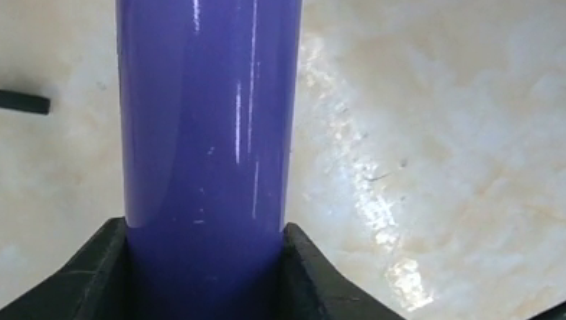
The picture puts point (x=72, y=28) at a depth of 0.251 m.
The picture puts the purple microphone at (x=210, y=72) at a depth of 0.101 m.
The picture puts point (x=516, y=209) at a depth of 0.306 m.
The picture puts point (x=245, y=54) at a depth of 0.102 m.
The picture puts point (x=280, y=114) at a depth of 0.111 m.
